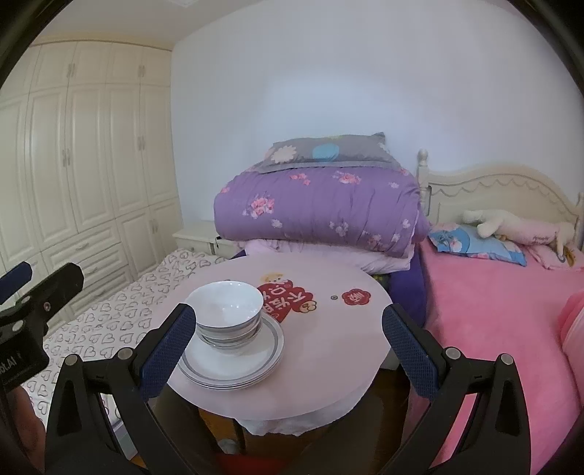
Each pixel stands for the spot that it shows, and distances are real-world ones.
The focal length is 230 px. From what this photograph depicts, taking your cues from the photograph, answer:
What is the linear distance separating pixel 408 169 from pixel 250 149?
115.9 centimetres

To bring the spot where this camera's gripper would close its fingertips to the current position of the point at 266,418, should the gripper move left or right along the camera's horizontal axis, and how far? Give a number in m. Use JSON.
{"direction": "left", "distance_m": 0.032}

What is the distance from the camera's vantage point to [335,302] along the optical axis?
51.8cm

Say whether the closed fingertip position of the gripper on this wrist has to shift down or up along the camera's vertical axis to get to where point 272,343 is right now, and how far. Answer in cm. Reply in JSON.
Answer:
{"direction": "down", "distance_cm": 14.6}

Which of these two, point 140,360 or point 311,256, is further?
point 311,256

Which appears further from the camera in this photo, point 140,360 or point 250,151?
point 250,151

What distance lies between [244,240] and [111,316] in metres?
0.978

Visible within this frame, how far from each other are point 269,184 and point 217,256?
2.954 ft

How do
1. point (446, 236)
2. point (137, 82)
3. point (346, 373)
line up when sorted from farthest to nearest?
point (137, 82), point (446, 236), point (346, 373)

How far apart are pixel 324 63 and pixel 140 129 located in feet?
5.545

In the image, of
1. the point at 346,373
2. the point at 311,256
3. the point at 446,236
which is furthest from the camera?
the point at 446,236

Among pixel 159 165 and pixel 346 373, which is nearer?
pixel 346 373

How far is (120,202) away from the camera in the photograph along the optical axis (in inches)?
61.02

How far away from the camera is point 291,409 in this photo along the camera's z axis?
0.880 feet

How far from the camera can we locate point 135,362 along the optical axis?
64 millimetres

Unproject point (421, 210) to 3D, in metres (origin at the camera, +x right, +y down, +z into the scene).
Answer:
(0.541, -0.122, 0.788)

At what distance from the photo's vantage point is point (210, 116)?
1.650 metres

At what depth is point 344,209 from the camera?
849mm

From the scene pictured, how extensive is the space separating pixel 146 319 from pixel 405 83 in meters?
2.096

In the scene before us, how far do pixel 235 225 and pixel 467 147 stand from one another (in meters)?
1.518

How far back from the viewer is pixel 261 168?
1140mm

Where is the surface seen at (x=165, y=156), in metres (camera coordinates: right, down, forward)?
(-1.235, -0.858, 1.927)

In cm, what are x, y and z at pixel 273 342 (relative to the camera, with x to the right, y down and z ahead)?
(-2.4, 18.2, 37.4)

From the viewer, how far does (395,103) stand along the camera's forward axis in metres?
1.106

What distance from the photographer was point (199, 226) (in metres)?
2.065

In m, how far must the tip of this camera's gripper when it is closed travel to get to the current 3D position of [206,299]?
0.277

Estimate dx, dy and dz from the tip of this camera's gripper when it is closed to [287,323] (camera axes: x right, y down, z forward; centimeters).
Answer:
(-0.1, 14.0, 33.4)
